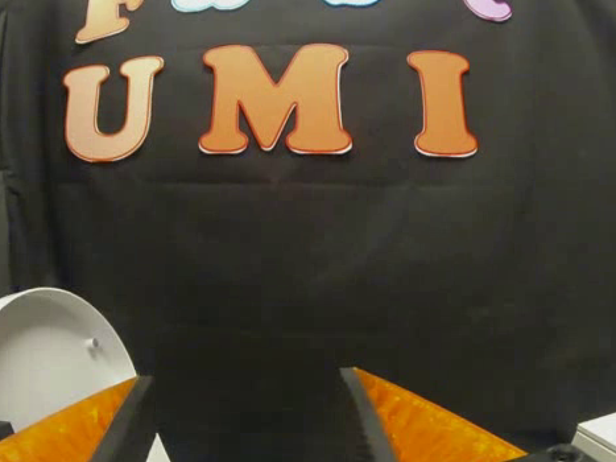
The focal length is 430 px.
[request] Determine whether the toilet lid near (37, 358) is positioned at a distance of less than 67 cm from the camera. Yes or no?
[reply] Yes
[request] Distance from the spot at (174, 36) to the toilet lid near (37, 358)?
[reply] 120.2 cm
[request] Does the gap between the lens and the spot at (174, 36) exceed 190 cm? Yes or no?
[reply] No
